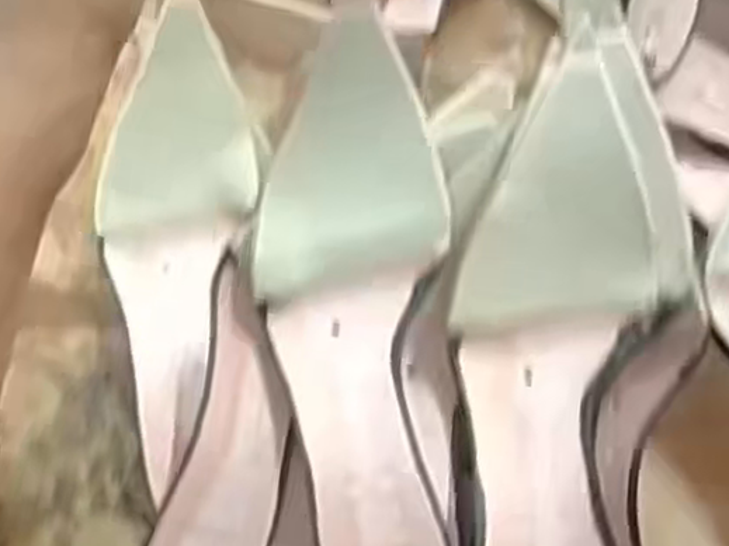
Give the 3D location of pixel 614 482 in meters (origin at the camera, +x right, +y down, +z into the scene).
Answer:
(0.099, 0.084, 0.414)

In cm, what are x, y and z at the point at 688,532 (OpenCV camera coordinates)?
(13.4, 10.8, 43.0)

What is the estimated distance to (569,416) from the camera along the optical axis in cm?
38.7

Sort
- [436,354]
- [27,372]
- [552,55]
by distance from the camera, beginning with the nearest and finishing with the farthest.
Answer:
[552,55] < [436,354] < [27,372]

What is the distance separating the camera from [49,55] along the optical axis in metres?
0.273

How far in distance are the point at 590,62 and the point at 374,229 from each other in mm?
96

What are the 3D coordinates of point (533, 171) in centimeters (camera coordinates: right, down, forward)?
(6.0, -3.6, 37.6)

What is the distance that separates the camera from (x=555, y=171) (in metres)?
0.376

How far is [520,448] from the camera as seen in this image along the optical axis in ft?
1.257

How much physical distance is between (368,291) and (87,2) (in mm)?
170

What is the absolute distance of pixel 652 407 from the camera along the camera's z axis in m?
0.416

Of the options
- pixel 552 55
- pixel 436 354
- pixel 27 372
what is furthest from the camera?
pixel 27 372

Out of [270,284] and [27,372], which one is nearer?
[270,284]

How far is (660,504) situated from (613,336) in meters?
0.085

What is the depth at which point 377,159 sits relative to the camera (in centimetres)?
38.2

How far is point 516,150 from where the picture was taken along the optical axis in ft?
1.236

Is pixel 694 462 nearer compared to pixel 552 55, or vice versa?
pixel 552 55

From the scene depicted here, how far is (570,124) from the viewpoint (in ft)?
1.209

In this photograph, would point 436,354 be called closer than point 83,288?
Yes

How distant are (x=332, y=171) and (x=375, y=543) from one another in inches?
5.48

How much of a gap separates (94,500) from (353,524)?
12.6 cm

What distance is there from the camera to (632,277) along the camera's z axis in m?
0.389

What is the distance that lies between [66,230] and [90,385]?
87mm
